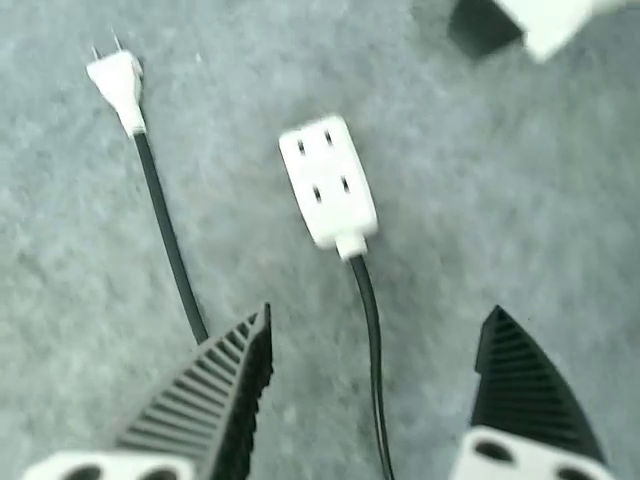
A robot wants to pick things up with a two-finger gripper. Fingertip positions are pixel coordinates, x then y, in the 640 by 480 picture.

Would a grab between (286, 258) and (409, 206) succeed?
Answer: Yes

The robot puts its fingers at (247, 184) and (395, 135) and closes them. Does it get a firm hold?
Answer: Yes

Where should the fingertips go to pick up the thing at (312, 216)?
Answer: [[271, 248], [416, 212]]

